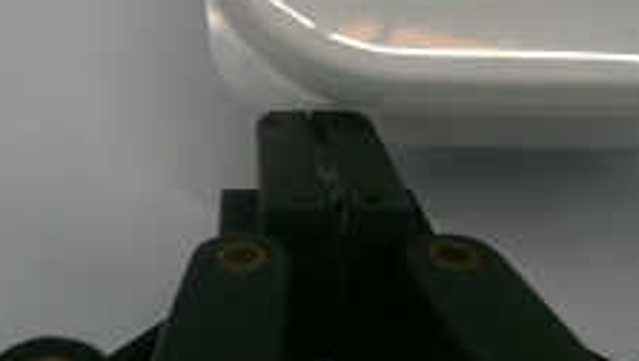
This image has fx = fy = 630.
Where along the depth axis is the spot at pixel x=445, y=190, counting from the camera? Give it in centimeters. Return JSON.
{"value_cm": 14.8}

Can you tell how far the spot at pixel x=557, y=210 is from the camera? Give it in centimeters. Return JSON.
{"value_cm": 14.5}

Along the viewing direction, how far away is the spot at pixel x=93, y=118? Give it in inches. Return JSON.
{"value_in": 5.9}

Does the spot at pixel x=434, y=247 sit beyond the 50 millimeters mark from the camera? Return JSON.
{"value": true}

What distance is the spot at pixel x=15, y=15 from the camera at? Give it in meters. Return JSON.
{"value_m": 0.154}

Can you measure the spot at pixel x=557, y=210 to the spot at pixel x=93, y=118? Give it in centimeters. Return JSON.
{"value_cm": 11.1}

